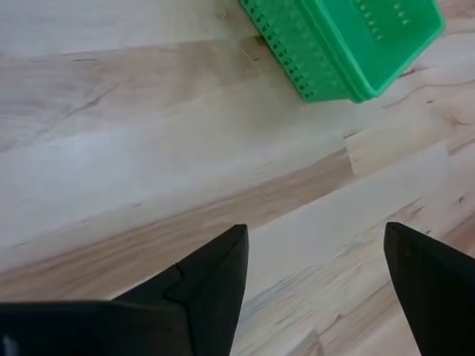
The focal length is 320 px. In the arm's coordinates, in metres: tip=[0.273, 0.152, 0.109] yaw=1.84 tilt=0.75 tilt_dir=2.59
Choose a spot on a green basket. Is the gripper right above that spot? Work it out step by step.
Green basket: pixel (347, 60)
Where the gripper would land: (200, 232)
Offset right in the image ≈ 0.059 m
Offset up in the image ≈ 0.100 m
Image right, in the arm's axes = (cos(yaw), sin(yaw)) = (cos(1.84), sin(1.84)) = (-0.266, 0.964)
Image up, in the arm's axes = (-sin(yaw), cos(yaw)) = (-0.964, -0.266)
Move = offset right · image right + offset up · image up = 0.059 · (-0.266, 0.964) + 0.100 · (-0.964, -0.266) = (-0.112, 0.030) m
Goal = tip + move = (0.273, 0.152) + (-0.112, 0.030) = (0.161, 0.182) m
Distance to move = √((-0.112)² + 0.030²) = 0.116 m
Lined up (within 0.02 m)? 0.116 ≥ 0.02, so no
